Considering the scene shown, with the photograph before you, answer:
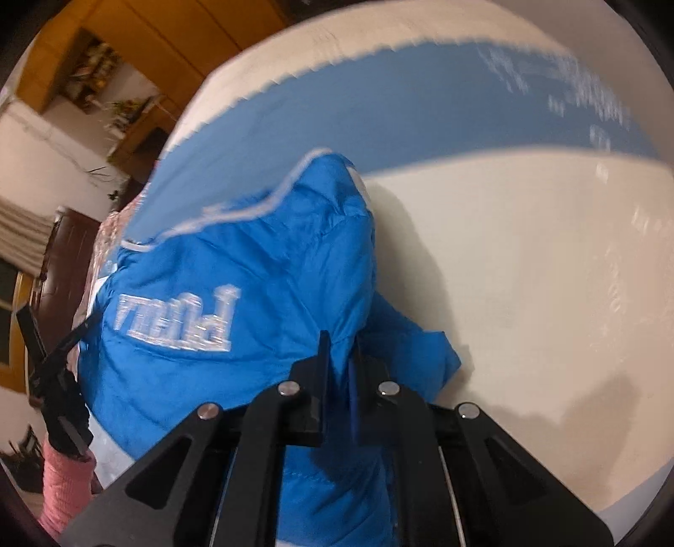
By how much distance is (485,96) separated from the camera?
21.0 cm

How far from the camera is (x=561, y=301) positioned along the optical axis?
0.138 m

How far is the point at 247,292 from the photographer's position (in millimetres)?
174

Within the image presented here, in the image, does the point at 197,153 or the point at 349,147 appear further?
the point at 197,153

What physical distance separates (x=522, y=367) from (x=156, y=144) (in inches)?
111.33

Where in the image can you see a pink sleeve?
(62, 484)

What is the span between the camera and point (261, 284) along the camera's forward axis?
17.2 centimetres

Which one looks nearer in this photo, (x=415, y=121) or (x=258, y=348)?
(x=258, y=348)

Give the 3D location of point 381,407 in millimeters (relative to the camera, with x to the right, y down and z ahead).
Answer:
(13, 39, 72)

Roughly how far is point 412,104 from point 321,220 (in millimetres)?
208

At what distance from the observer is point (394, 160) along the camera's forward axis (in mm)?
224

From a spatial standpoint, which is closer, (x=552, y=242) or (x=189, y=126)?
(x=552, y=242)

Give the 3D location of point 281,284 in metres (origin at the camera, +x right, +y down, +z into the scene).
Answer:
(-0.037, 0.004, 0.166)

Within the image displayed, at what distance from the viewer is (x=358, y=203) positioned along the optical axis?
14.6cm

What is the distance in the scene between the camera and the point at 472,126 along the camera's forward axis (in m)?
0.204

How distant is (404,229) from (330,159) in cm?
8.1

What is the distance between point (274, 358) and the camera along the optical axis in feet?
0.503

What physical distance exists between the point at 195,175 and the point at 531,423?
0.516m
